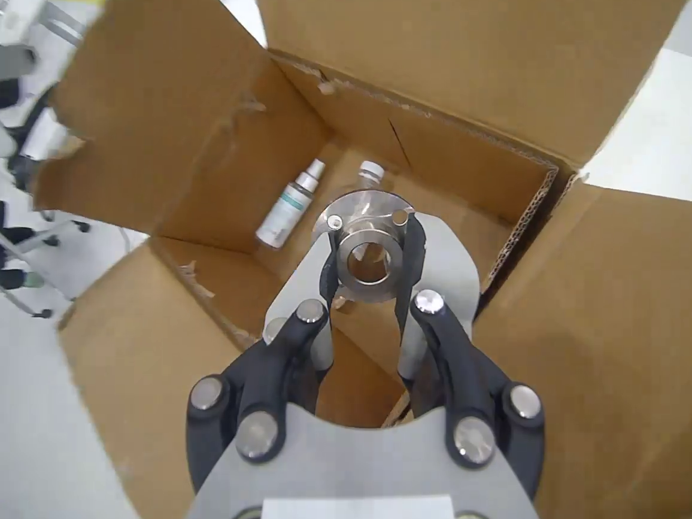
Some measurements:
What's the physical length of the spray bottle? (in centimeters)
about 13.8 centimetres
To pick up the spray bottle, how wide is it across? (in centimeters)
about 3.9 centimetres
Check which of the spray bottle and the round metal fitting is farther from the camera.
the spray bottle
